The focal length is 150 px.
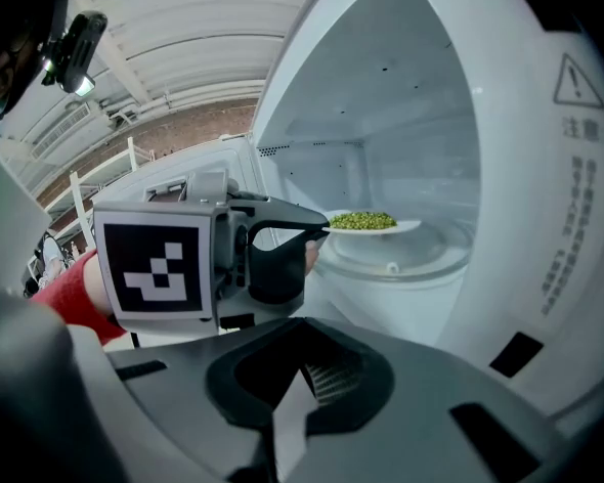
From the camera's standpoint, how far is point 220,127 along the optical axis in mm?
1774

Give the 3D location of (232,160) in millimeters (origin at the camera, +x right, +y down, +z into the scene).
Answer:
(-107, -126, 210)

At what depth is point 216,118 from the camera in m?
1.706

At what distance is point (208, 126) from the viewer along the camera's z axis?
169.8cm

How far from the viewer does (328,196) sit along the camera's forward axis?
31.0 cm

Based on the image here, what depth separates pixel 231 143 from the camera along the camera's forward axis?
0.657 ft

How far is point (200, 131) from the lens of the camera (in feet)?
5.494

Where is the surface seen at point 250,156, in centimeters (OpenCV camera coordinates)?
(-8.2, -13.6, 21.8)

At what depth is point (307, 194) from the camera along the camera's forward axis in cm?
28.2

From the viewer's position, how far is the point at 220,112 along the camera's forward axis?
1698 millimetres

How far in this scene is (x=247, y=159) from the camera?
218 mm
